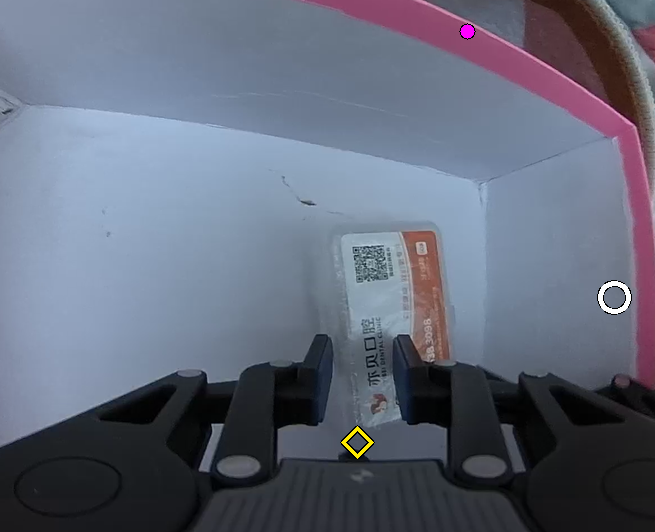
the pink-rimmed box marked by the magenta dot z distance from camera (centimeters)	10.8
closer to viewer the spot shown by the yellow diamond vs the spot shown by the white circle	spot shown by the white circle
